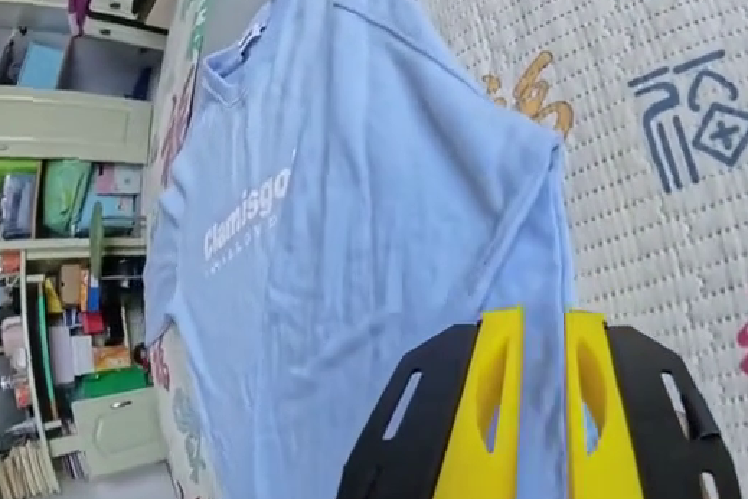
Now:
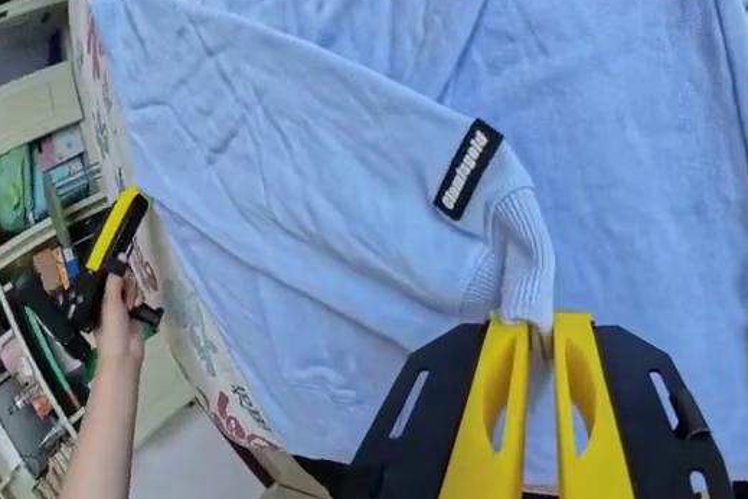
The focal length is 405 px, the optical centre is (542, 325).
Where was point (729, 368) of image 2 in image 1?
out of view
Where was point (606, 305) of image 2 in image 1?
out of view
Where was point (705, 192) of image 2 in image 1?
out of view
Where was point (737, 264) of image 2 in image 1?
out of view
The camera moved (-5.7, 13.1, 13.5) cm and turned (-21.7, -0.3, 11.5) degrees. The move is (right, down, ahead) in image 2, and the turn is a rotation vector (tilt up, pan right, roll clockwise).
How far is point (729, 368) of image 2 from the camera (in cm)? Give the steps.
In image 1: out of view, so can't triangulate
Depth by eye ≈ 24.0 cm
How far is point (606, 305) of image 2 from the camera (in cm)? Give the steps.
In image 1: out of view, so can't triangulate
Depth by eye ≈ 24.6 cm
